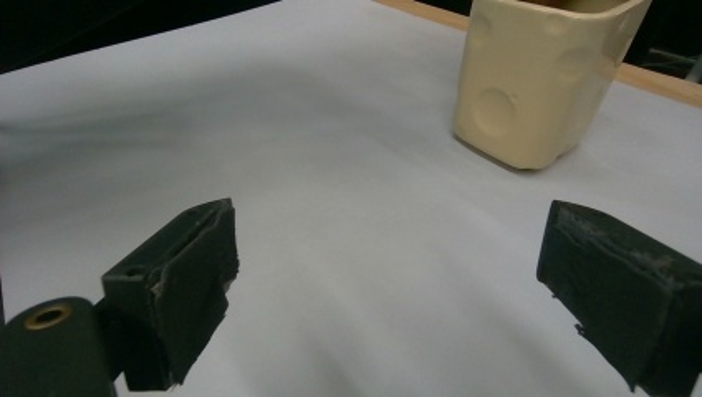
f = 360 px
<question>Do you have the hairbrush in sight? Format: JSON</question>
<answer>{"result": false}</answer>
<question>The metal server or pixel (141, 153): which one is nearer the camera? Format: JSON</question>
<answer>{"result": null}</answer>
